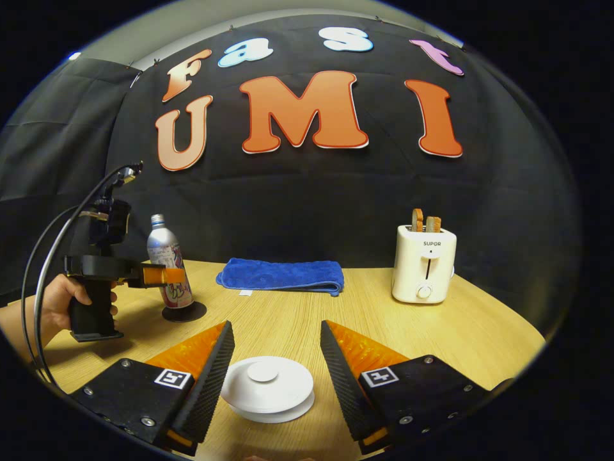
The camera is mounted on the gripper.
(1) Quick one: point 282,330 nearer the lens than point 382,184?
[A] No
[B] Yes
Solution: B
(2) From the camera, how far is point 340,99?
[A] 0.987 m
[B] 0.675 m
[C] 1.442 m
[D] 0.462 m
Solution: D
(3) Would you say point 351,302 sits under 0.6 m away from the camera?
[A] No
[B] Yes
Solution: B
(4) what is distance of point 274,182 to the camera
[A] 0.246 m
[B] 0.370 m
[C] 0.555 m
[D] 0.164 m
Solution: C
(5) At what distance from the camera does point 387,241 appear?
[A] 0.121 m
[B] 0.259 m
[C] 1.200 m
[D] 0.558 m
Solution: D
